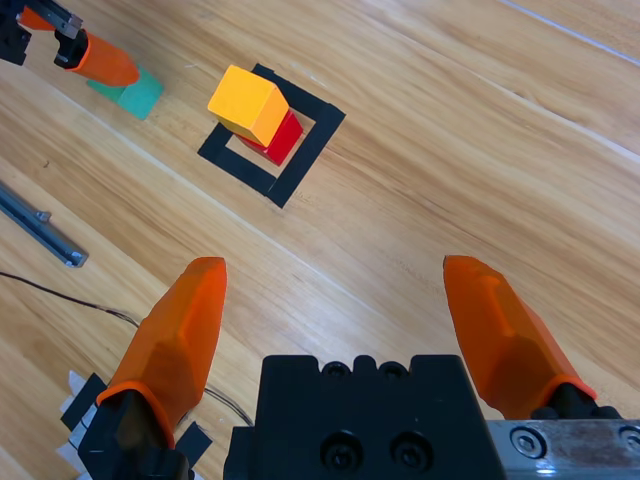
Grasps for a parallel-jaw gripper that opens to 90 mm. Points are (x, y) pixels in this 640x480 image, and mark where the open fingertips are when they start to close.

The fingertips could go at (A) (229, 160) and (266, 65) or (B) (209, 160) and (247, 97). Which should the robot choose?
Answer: A

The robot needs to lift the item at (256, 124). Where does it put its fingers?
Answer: [[243, 160], [263, 70]]

